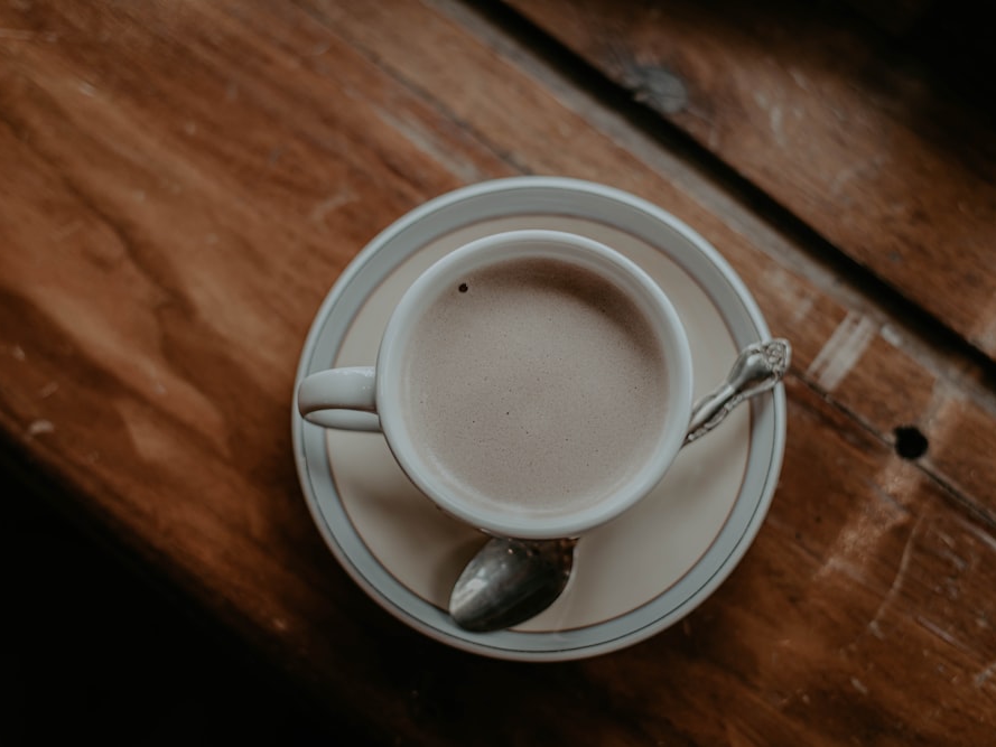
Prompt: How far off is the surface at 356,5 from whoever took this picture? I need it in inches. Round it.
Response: 15 in

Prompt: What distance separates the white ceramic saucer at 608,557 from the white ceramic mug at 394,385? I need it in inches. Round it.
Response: 4 in

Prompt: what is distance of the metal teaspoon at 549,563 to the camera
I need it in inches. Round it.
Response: 13 in

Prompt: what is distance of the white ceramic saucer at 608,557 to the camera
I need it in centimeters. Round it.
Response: 34 cm

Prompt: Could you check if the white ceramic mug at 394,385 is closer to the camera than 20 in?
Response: Yes

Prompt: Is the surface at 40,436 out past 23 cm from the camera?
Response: Yes

